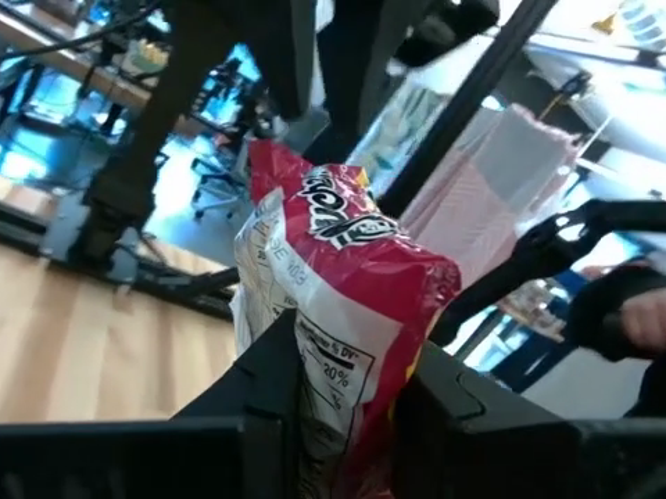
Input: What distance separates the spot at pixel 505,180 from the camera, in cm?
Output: 315.3
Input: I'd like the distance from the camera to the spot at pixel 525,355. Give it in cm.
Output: 374.7
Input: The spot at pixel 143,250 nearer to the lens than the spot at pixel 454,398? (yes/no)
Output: No
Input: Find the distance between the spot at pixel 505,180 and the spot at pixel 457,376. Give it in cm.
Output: 332.1
